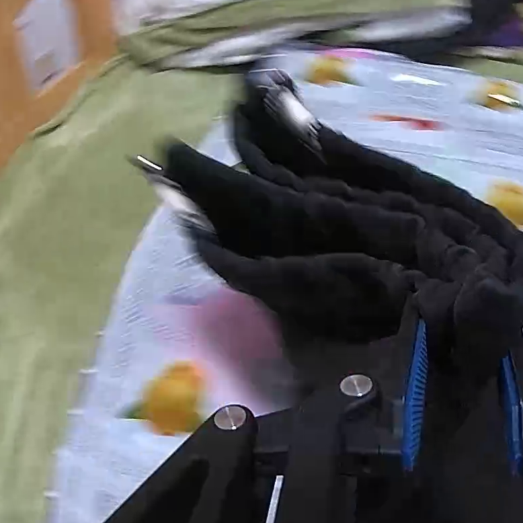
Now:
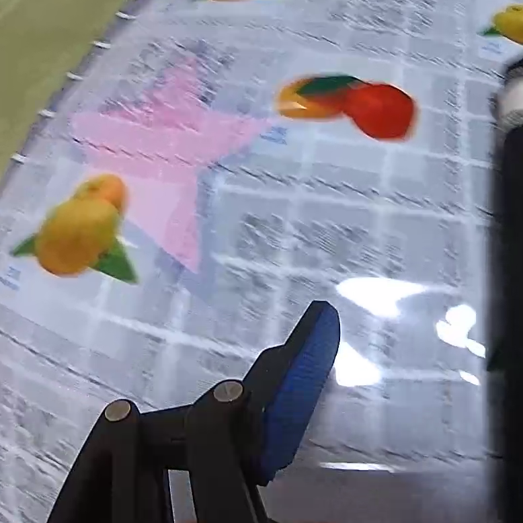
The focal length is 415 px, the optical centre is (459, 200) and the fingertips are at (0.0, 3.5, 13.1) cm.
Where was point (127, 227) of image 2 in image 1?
[212, 403]
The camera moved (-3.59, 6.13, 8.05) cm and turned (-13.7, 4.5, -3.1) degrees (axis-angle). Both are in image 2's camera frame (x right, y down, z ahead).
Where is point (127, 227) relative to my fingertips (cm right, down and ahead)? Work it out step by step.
Match in image 1: (212, 403)
Lens distortion: too large to triangulate
Estimated depth: about 14.9 cm
Right of the camera: about -15.7 cm
Down from the camera: about 1.3 cm
Offset = (right, down, depth) - fingertips = (-15.7, 1.3, 14.9) - (0.0, 3.5, 13.1) = (-15.7, -2.2, 1.8) cm
Would the fingertips close on that exact spot? no
